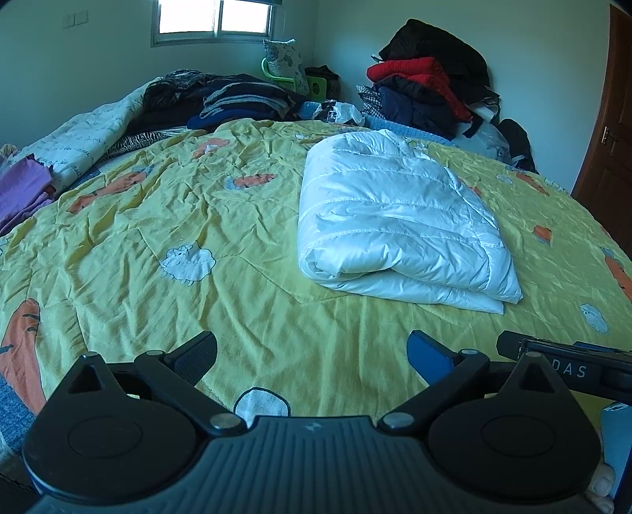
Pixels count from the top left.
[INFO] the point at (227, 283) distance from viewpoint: 30 centimeters.
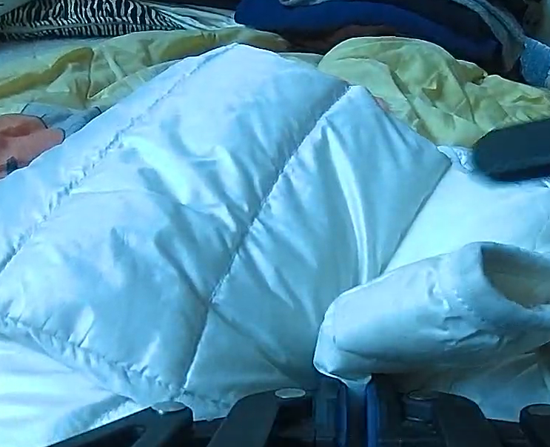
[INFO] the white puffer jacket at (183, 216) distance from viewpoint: 14 centimeters.
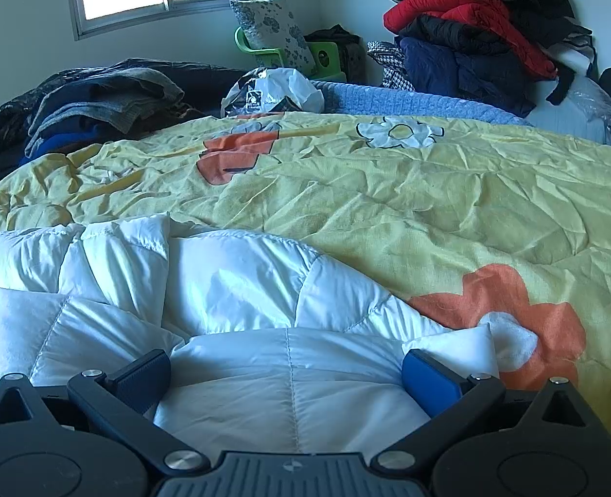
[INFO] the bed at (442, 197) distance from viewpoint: 26 centimeters.
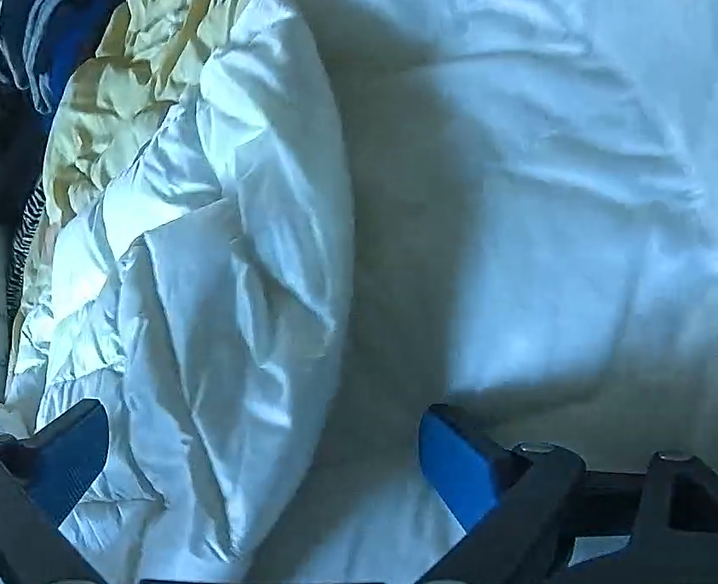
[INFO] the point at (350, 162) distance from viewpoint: 19 centimeters.
